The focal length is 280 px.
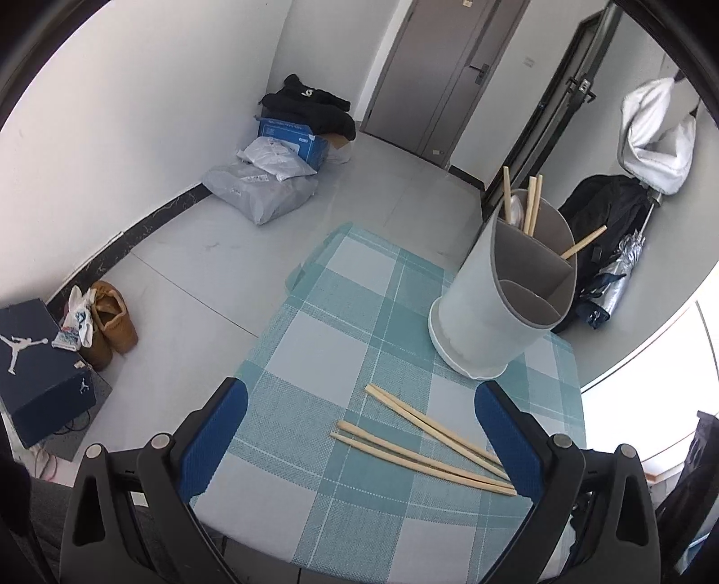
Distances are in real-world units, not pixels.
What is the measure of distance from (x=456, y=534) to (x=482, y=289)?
214 millimetres

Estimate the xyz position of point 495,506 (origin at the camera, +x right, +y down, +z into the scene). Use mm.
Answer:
(129, 187, 187)

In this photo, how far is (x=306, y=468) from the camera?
0.174 metres

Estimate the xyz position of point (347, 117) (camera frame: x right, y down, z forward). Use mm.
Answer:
(-59, -967, 1177)

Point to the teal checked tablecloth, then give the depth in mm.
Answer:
(315, 340), 246 mm

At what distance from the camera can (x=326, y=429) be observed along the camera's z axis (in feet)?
0.651

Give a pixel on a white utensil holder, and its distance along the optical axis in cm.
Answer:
[485,324], 22.6 cm

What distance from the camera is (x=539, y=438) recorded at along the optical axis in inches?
2.58

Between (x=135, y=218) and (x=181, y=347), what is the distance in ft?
1.670

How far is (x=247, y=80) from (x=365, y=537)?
1292 millimetres

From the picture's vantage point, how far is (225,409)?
8.7cm

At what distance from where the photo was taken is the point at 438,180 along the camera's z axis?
6.306 ft

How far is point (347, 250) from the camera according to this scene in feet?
1.119

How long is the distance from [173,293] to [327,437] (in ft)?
2.339

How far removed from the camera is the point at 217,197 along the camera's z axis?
987 millimetres

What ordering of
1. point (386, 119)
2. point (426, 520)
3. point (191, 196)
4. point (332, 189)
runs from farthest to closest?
point (386, 119)
point (332, 189)
point (191, 196)
point (426, 520)

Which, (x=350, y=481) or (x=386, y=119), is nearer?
(x=350, y=481)

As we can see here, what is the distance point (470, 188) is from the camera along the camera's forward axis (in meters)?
2.102

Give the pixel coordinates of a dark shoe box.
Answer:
[40,373]

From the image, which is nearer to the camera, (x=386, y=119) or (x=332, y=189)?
(x=332, y=189)
